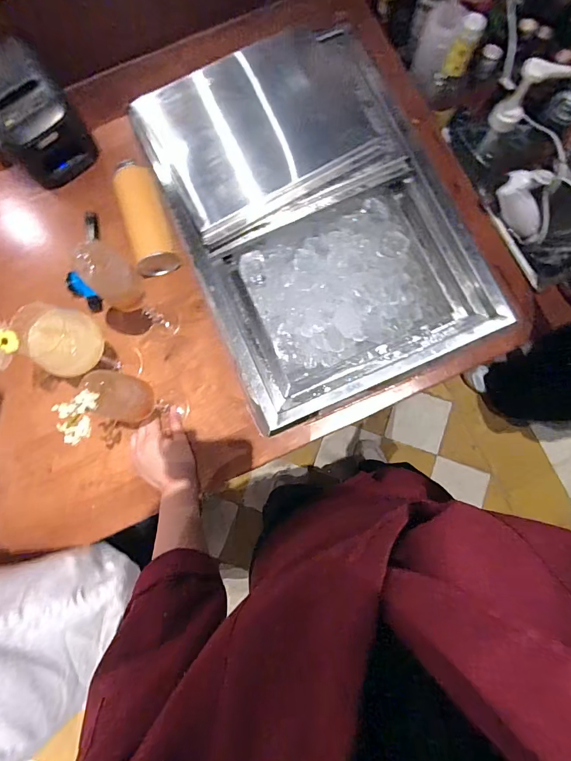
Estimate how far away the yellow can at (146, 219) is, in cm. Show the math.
Edges: (127, 162), (162, 275)
Real size ≈ 19.4 cm
Size in the image = √((162 − 127)² + (275 − 162)²) = 118 px
Focal length ≈ 400 px
Distance = focal length × real size ÷ size in the image = 400 × 19.4 ÷ 118 = 65.8 cm
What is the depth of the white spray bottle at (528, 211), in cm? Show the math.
Edges: (526, 170), (526, 244)
Real size ≈ 12.2 cm
Size in the image = 244 − 170 = 74 px
Distance = focal length × real size ÷ size in the image = 400 × 12.2 ÷ 74 = 65.9 cm
